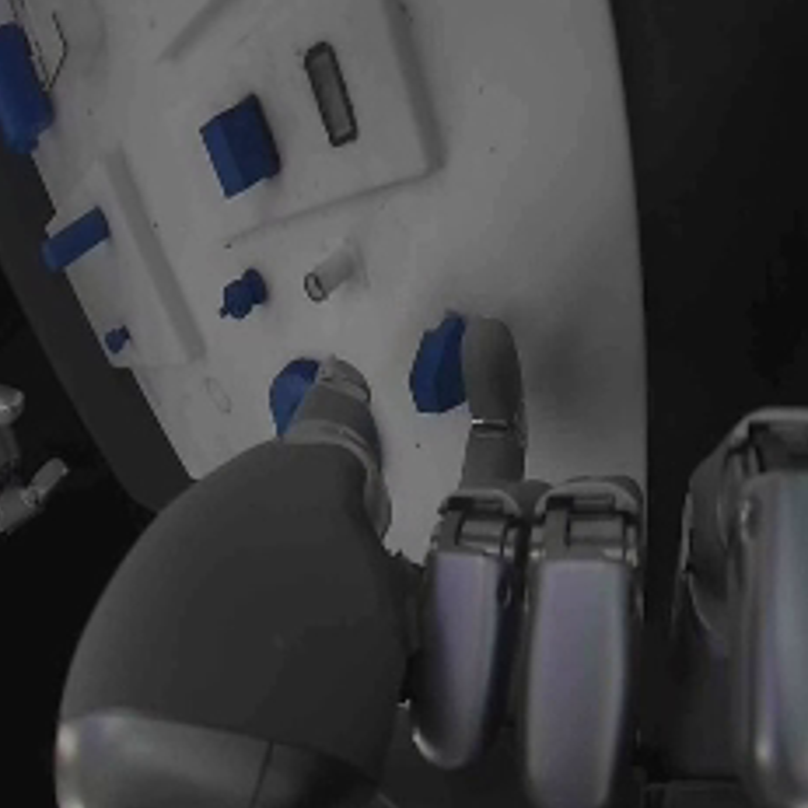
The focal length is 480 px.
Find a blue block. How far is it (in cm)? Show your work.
Pixel: (239, 145)
Endpoints: (224, 112), (258, 181)
Apparent span = sqrt((258 - 224)^2 + (181 - 112)^2) = 77 px
True span: about 2.1 cm
Distance = focal length * true span / apparent span = 480 * 2.1 / 77 = 13.1 cm
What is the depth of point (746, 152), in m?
0.09
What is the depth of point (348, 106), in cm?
12.2
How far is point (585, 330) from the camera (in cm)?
13.1
